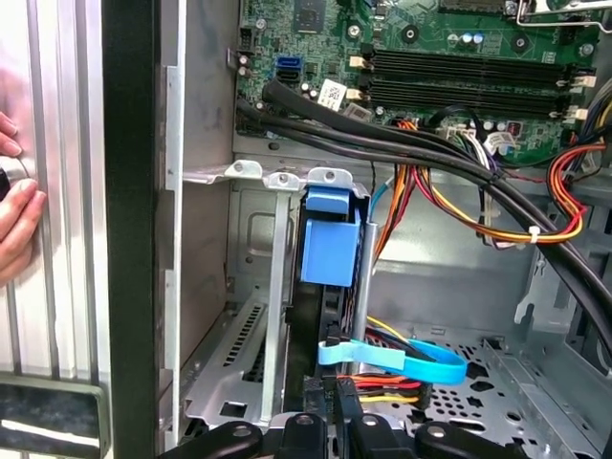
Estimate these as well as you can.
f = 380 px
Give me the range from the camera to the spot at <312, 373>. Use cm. Maybe 17.1 cm.
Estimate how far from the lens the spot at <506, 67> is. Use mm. Looks like 256 mm.
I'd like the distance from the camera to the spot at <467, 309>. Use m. The camera is 0.317 m from the spot at <467, 309>.
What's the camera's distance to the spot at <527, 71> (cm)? Looks like 25.6 cm.
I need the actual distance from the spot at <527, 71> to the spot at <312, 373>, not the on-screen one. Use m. Just about 0.244 m.
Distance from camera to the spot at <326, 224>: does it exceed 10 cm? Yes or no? yes
